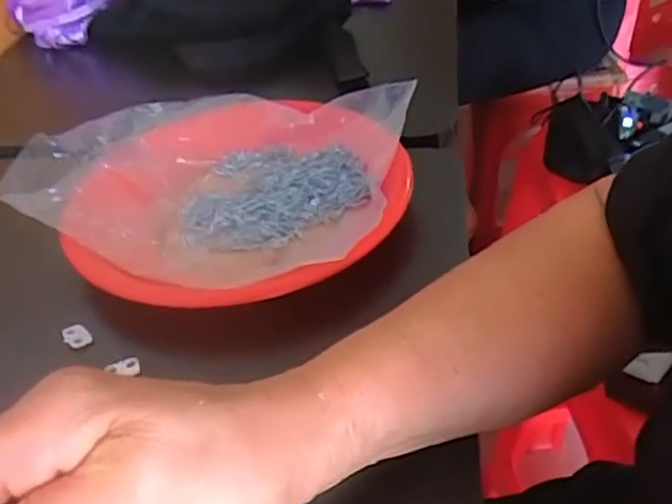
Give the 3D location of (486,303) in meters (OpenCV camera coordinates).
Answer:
(0.066, 0.023, 0.297)

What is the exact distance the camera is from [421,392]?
263mm

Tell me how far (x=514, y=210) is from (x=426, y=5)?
1.122 feet

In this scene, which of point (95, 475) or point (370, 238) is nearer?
point (95, 475)

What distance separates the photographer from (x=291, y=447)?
223 millimetres

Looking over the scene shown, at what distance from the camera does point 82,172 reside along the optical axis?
0.449 m

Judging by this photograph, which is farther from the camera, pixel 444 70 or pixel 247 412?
pixel 444 70

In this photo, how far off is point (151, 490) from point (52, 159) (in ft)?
1.016

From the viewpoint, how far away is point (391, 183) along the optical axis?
45.8cm

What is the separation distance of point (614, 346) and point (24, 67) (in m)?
0.670

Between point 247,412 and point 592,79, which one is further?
point 592,79

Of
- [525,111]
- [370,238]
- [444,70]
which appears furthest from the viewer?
[525,111]

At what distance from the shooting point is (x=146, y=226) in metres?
0.460

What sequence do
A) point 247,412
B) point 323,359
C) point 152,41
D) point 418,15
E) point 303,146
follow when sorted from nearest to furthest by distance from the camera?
point 247,412
point 323,359
point 303,146
point 152,41
point 418,15

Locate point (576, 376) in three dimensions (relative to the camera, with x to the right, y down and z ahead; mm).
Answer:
(112, 58, 312)

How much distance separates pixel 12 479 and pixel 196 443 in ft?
0.182

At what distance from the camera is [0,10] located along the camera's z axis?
73.4 cm

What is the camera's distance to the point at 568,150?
3.056ft

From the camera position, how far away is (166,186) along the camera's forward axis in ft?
1.625

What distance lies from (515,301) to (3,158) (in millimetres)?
456

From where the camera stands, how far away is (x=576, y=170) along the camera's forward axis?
89.3 centimetres

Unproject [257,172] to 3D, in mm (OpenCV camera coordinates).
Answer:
(-58, -59, 507)

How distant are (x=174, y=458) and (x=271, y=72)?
55.1 centimetres
